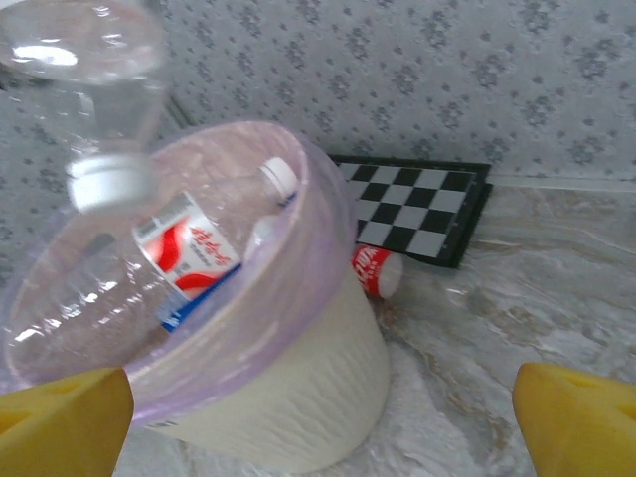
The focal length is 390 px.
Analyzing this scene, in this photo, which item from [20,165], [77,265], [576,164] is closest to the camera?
[77,265]

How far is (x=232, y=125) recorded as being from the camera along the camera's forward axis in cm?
36.7

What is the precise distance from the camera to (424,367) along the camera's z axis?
45.2 cm

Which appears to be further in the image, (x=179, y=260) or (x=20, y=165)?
(x=20, y=165)

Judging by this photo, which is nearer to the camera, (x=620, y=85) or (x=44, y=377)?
(x=44, y=377)

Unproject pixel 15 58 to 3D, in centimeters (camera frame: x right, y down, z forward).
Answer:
(-14.6, -8.7, 18.5)

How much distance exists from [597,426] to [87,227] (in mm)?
411

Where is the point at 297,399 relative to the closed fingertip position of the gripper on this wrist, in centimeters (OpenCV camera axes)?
(-1.8, 9.1, 21.0)

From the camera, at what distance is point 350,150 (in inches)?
29.11

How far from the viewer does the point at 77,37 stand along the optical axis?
183 mm

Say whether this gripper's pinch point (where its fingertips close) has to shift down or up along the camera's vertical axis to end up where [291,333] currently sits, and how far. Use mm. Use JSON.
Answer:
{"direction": "down", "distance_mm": 25}

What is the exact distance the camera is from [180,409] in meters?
0.231

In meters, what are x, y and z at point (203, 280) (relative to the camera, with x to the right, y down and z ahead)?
(-0.083, 0.030, 0.277)

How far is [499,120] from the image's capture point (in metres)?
0.549

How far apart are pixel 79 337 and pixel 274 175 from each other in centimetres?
18.9

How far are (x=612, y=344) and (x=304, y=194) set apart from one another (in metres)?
0.366

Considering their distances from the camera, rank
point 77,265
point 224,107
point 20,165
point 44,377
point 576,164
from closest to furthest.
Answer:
1. point 44,377
2. point 77,265
3. point 576,164
4. point 20,165
5. point 224,107

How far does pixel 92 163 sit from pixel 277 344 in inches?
5.74

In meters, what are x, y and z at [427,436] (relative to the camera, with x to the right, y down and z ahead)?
(0.113, 0.207, 0.403)

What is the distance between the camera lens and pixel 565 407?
0.249 feet

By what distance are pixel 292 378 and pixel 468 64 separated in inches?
17.91

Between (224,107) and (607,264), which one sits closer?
(607,264)

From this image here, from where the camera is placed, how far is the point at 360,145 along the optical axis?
0.715 m

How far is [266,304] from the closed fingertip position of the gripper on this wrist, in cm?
13.6

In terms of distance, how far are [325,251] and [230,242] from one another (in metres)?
0.069

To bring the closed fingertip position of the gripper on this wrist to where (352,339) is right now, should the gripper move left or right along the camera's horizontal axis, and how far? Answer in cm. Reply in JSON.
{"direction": "right", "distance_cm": 2.8}

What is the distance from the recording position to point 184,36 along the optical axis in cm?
70.7
